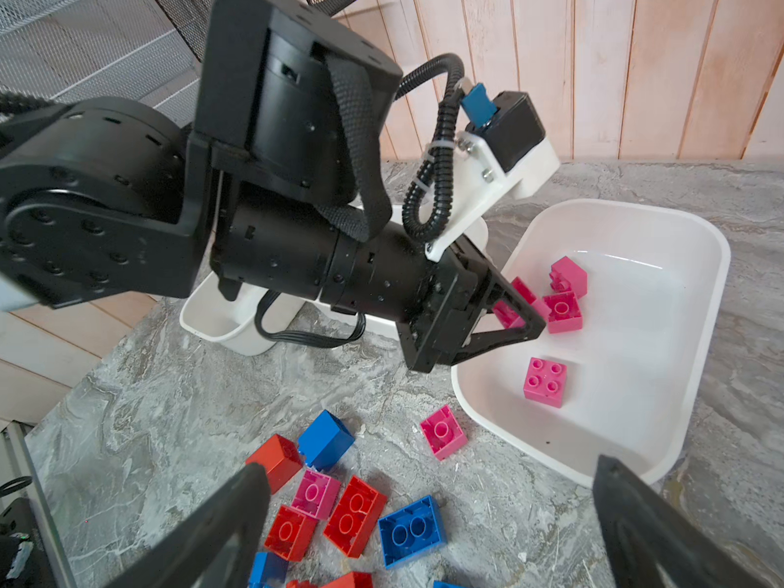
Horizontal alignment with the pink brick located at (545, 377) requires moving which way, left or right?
right

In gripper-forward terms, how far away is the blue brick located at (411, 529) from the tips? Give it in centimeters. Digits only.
9.2

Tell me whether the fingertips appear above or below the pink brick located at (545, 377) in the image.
below

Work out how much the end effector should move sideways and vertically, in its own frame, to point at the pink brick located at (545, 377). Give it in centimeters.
right by 11.1, then down by 11.2

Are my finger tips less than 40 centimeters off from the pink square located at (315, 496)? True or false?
true

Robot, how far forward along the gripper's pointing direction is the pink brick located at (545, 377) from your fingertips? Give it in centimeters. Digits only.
16.9

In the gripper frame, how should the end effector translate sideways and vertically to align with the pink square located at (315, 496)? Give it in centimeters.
left by 9.7, then down by 20.8

